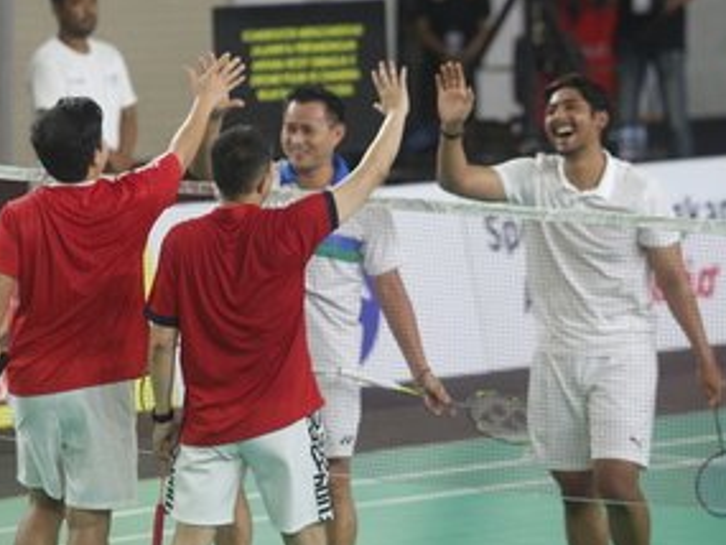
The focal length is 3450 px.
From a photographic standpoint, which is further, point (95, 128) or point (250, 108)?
point (250, 108)

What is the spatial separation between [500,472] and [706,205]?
510 centimetres

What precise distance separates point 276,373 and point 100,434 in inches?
30.5

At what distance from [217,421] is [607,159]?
6.99ft

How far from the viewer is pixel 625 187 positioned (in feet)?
43.7

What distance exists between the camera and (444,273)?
20.1m

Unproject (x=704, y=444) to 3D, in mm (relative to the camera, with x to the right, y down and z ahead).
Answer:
(1828, 921, 18527)

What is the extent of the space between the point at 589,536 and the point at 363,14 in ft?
31.6

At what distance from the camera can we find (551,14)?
26.7 meters

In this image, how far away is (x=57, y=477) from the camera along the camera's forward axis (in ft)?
41.4

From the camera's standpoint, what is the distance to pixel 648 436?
13114mm

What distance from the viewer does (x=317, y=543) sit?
12.3 m

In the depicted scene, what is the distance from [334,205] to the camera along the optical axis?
39.7 feet

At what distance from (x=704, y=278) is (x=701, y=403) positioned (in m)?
1.45

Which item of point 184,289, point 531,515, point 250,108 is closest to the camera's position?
point 184,289

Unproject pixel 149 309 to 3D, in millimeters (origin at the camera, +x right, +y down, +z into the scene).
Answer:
(-754, 130, 12155)

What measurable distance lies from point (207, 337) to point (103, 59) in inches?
306

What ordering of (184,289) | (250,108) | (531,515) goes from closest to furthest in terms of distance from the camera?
1. (184,289)
2. (531,515)
3. (250,108)

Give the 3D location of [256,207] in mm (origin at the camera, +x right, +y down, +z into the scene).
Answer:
(-375, -228, 12096)

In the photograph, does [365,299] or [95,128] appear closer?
[95,128]

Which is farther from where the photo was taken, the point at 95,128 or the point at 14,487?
the point at 14,487

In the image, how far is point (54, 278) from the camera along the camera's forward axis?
12.4 metres

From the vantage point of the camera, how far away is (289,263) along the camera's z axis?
39.4ft
